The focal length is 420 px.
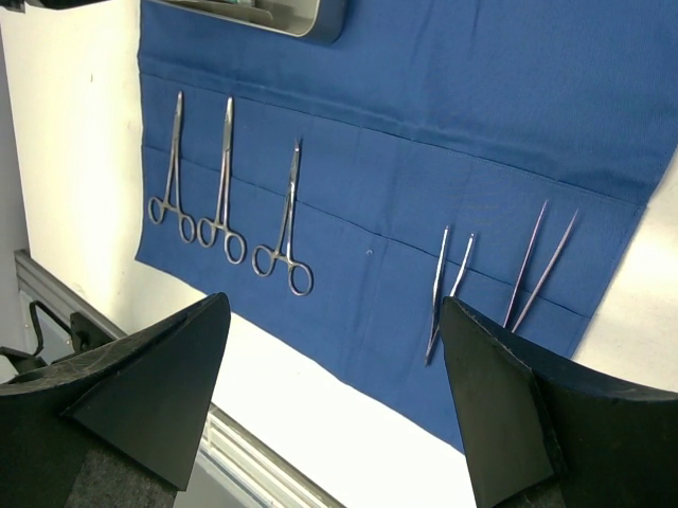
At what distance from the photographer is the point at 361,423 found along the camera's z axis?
34.4 cm

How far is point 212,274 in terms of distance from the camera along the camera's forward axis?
0.406 meters

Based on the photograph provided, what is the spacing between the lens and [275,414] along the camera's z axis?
406 mm

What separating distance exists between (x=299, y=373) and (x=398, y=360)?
0.109 m

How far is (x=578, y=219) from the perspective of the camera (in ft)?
0.720

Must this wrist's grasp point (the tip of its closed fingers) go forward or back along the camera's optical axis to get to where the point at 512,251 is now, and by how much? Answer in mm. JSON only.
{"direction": "forward", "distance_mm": 94}

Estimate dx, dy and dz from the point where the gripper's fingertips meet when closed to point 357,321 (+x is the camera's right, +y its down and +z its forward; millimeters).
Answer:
(13, 35, 170)

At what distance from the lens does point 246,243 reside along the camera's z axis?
0.369m

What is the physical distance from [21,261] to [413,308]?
0.711 metres

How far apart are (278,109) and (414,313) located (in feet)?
0.599

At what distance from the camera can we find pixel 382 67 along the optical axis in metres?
0.261

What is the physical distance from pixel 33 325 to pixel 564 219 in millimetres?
814

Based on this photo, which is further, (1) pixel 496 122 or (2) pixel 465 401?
(1) pixel 496 122

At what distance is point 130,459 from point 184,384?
0.089 ft

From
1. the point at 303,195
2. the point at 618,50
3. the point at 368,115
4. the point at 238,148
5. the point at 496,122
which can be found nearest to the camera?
the point at 618,50

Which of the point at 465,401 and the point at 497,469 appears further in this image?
the point at 465,401

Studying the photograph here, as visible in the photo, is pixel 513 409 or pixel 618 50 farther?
pixel 618 50

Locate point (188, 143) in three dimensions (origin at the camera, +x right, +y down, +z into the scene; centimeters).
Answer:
(-14.7, -10.0, 38.2)

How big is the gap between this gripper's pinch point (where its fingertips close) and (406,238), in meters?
0.141

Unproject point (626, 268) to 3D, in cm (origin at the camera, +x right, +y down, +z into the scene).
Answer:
(14.5, 0.8, 21.3)

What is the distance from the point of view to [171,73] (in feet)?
1.224

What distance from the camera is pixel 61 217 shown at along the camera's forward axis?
1.873ft

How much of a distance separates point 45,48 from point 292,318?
0.453 metres

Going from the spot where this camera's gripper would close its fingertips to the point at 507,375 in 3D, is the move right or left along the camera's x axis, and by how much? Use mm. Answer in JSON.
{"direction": "right", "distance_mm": 38}

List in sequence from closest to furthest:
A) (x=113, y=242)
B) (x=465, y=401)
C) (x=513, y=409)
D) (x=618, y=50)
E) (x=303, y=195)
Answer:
1. (x=513, y=409)
2. (x=465, y=401)
3. (x=618, y=50)
4. (x=303, y=195)
5. (x=113, y=242)

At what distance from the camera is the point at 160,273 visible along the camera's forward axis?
461 millimetres

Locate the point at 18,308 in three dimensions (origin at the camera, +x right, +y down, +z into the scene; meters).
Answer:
(-0.586, 0.101, 0.734)
